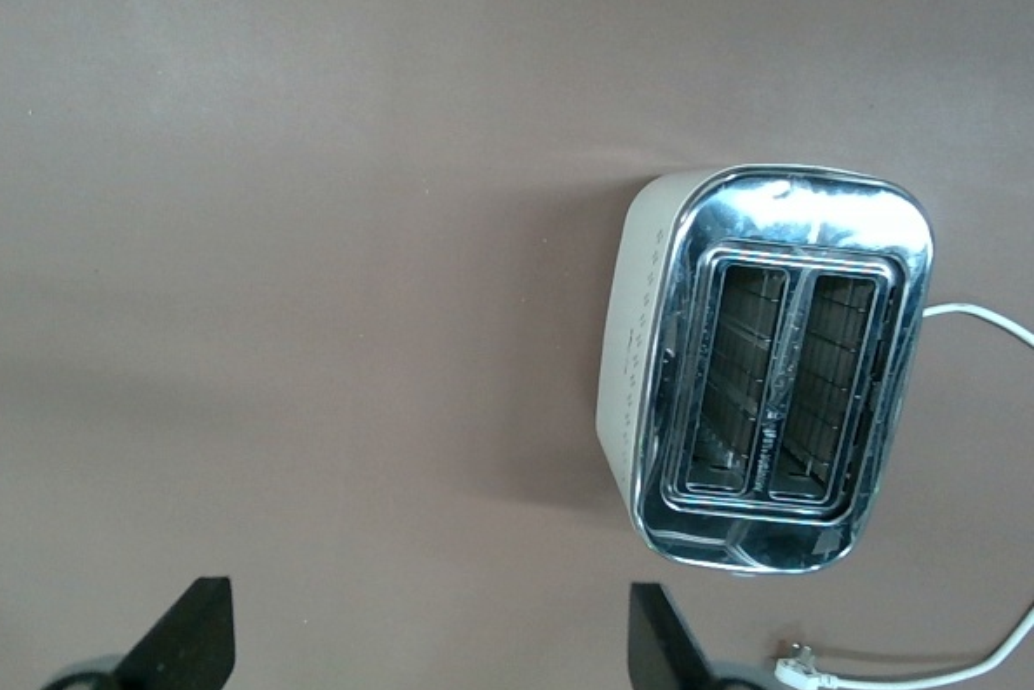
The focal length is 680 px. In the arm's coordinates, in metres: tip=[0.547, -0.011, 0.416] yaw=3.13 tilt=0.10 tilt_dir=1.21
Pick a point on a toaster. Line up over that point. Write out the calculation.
Toaster: at (768, 297)
Going straight down, the gripper lands at: (480, 318)
Error right in the image ≈ 0.182 m
Error up in the image ≈ 0.038 m
Image right, in the arm's axes = (cos(yaw), sin(yaw)) = (cos(3.13), sin(3.13)) = (-1.000, 0.012)
Image up, in the arm's axes = (-sin(yaw), cos(yaw)) = (-0.012, -1.000)
Move = error right × image right + error up × image up = 0.182 × (-1.000, 0.012) + 0.038 × (-0.012, -1.000) = (-0.182, -0.036) m
New position = tip + move = (0.547, -0.011) + (-0.182, -0.036) = (0.365, -0.047) m
Distance to move = √((-0.182)² + (-0.036)²) = 0.186 m
Lined up before moving (within 0.02 m)? 0.186 ≥ 0.02, so no
